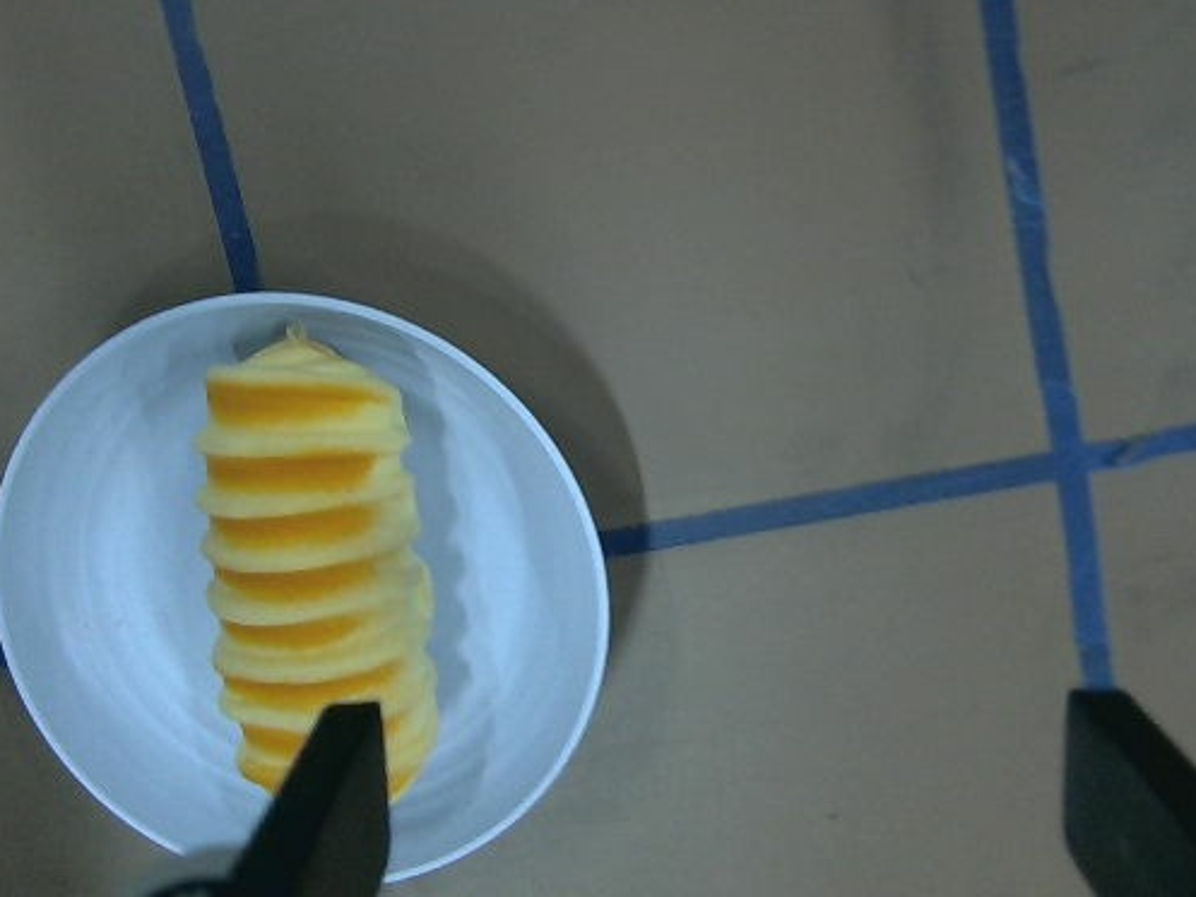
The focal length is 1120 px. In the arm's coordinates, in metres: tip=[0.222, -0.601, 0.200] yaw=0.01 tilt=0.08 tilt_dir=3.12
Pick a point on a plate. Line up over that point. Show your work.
Plate: pixel (97, 571)
Spot straight below the gripper: (727, 431)
Offset right in the image: about -0.211 m
Offset up in the image: about -0.045 m
Image right, in the arm's axes = (cos(yaw), sin(yaw)) = (cos(0.01), sin(0.01)) = (1.000, 0.010)
Image up, in the arm's axes = (-sin(yaw), cos(yaw)) = (-0.010, 1.000)
Move = offset right * image right + offset up * image up = -0.211 * (1.000, 0.010) + (-0.045) * (-0.010, 1.000) = (-0.211, -0.047) m
Goal = tip + move = (0.222, -0.601) + (-0.211, -0.047) = (0.011, -0.648) m
Length of the move = sqrt((-0.211)^2 + (-0.047)^2) = 0.216 m
Lined up before the move (within 0.02 m)? 0.216 >= 0.02, so no
